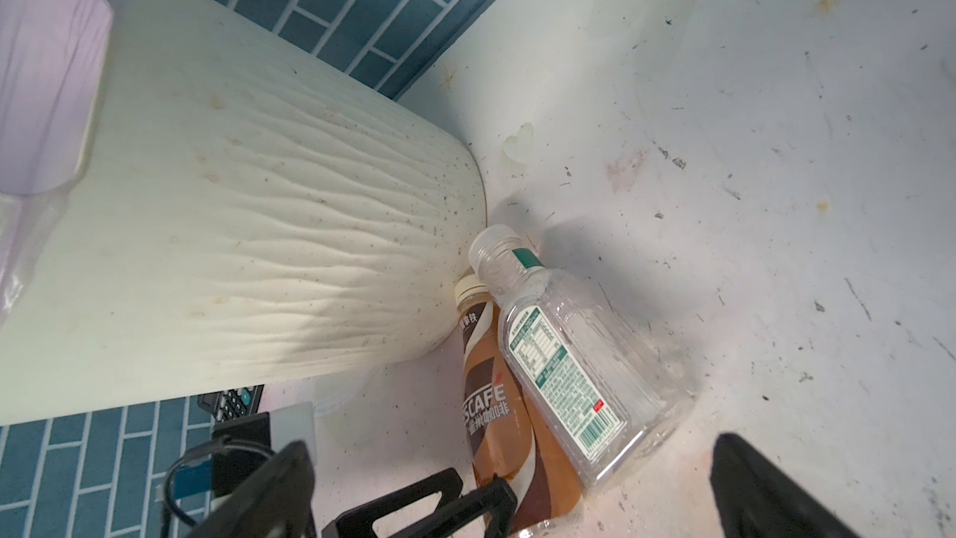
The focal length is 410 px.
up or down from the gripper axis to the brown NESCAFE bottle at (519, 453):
Down
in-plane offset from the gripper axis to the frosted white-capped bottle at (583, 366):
Right by 0.041 m, down by 0.066 m
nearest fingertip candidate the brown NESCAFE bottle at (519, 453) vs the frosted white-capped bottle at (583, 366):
The frosted white-capped bottle
